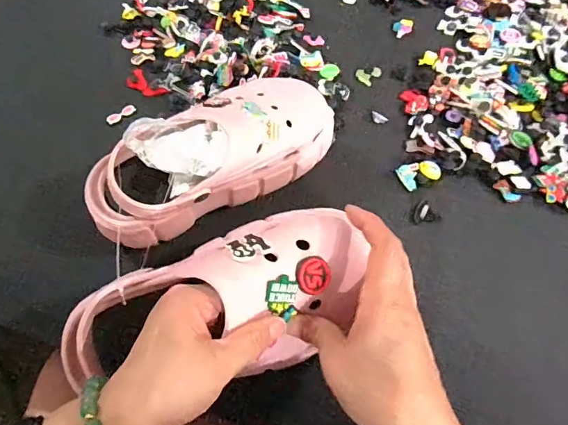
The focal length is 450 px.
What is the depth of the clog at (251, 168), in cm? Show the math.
Endpoints: (90, 218), (330, 106)
Physical span ≈ 26.5 cm
Span in pixels = sqrt((330 - 90)^2 + (218 - 106)^2) = 265 px
Depth = focal length * physical span / span in pixels = 450 * 26.5 / 265 = 45.0 cm
